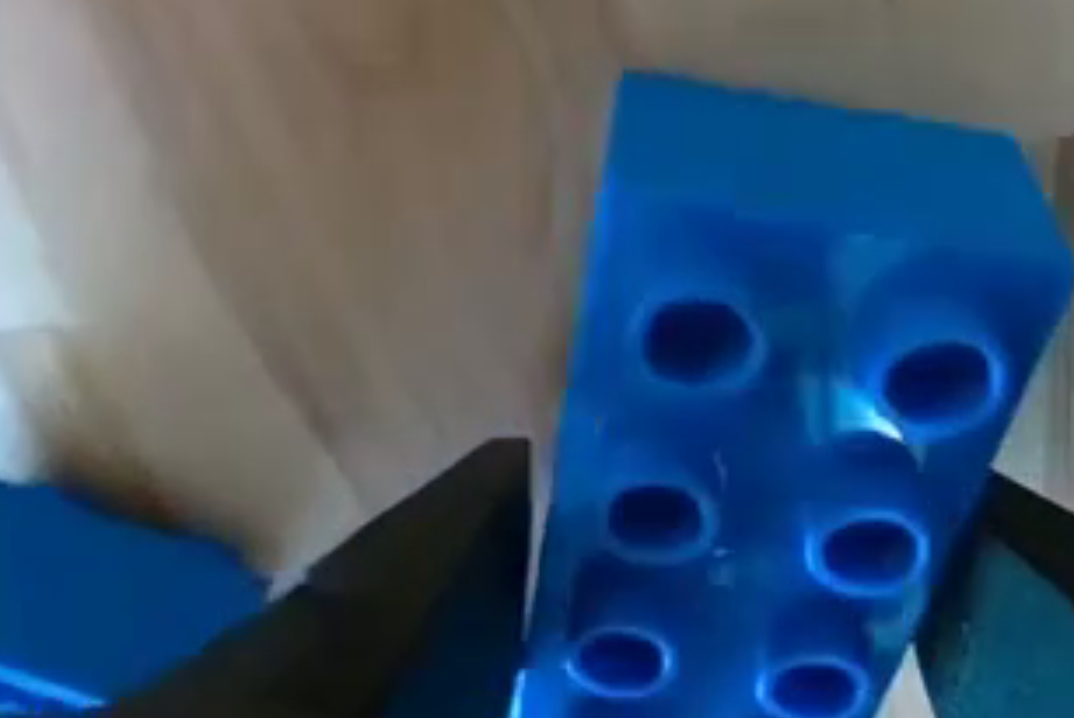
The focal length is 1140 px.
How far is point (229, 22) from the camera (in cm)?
9.0
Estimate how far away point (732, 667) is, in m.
0.093
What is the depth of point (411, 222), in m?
0.099
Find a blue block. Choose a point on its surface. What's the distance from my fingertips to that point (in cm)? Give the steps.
Where the fingertips would meet: at (735, 499), depth ≈ 11.0 cm
Blue block: at (827, 278), depth ≈ 7.4 cm
Ahead = object depth − fingertip depth = 7.4 − 11.0 = -3.6 cm
Right of the fingertips ≈ 0.3 cm
Down from the fingertips ≈ -2.0 cm
Distance = √(ahead² + right² + down²) = √((-3.6)² + 0.3² + (-2.0)²) = 4.1 cm
